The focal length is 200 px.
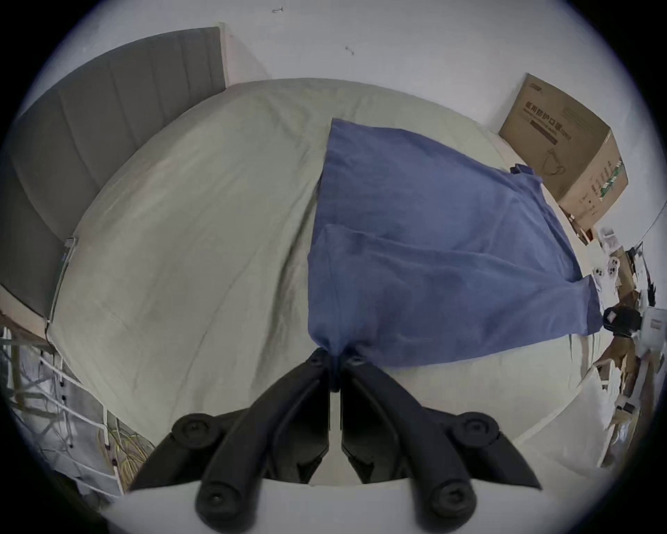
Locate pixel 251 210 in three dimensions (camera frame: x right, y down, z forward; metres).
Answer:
(-0.088, -0.062, 0.193)

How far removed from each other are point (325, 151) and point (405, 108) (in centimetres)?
45.3

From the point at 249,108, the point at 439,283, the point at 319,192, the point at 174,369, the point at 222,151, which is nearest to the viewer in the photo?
the point at 174,369

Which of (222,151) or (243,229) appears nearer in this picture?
(243,229)

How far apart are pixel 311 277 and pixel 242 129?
33.9 cm

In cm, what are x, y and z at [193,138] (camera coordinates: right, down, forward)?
(-28.8, -26.5, 28.0)

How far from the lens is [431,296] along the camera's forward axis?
168 millimetres

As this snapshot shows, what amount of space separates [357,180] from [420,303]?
0.16m

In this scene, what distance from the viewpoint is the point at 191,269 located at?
0.507 ft

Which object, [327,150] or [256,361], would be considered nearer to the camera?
[256,361]

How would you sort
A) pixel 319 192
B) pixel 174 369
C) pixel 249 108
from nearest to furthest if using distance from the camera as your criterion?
pixel 174 369, pixel 319 192, pixel 249 108

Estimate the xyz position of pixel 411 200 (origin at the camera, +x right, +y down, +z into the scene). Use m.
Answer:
(0.095, -0.083, 0.221)

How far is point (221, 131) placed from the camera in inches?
11.49

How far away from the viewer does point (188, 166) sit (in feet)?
0.76

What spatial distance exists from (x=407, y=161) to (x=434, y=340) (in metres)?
0.25

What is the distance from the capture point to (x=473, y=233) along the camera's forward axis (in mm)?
211

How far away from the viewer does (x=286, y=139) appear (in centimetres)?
27.4

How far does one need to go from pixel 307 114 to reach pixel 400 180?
0.28m

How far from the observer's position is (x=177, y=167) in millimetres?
230

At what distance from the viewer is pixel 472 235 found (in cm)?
20.9

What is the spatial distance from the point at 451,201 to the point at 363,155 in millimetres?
139

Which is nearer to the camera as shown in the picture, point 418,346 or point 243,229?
point 418,346

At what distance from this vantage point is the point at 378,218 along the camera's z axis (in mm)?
201
